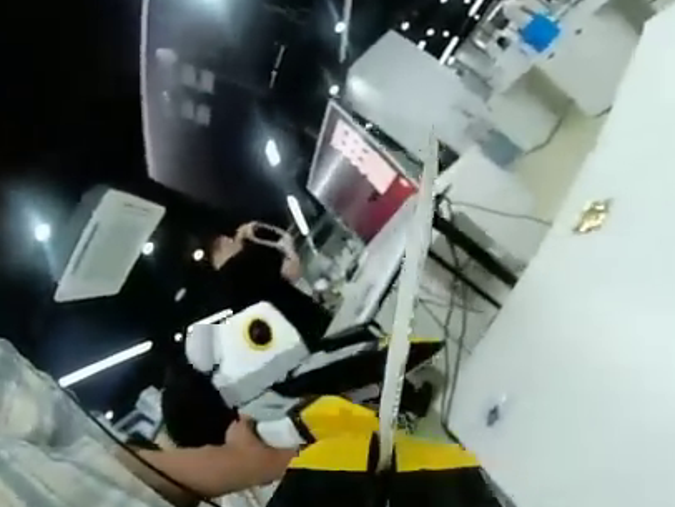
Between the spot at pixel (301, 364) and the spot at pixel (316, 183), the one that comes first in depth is the spot at pixel (301, 364).
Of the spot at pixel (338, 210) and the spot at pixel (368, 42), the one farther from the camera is the spot at pixel (368, 42).
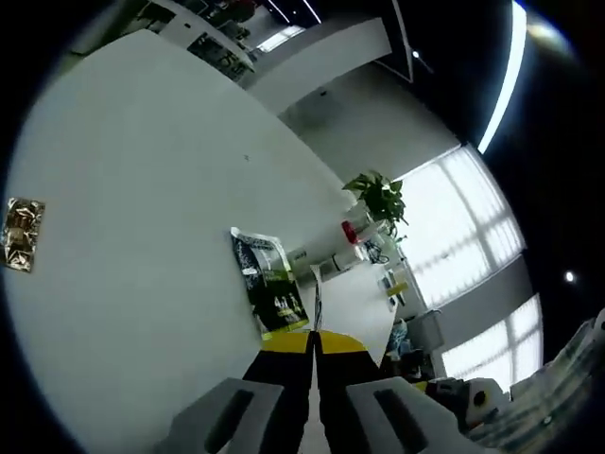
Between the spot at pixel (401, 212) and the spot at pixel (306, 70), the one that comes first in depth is the spot at pixel (401, 212).
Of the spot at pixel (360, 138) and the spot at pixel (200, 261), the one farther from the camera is the spot at pixel (360, 138).
